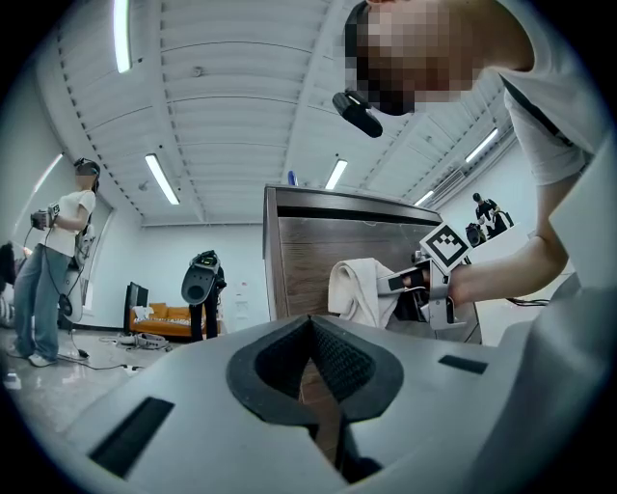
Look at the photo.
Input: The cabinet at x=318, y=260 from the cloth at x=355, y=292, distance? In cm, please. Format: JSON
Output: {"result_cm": 10}
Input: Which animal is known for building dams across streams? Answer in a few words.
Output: The beaver
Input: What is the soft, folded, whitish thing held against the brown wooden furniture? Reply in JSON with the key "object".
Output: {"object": "cloth"}
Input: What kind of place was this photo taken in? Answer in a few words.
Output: A large indoor room or workshop
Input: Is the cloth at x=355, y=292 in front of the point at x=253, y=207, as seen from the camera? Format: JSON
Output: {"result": true}
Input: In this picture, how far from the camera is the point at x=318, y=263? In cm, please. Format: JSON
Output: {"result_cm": 27}
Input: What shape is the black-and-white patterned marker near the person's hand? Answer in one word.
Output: Square
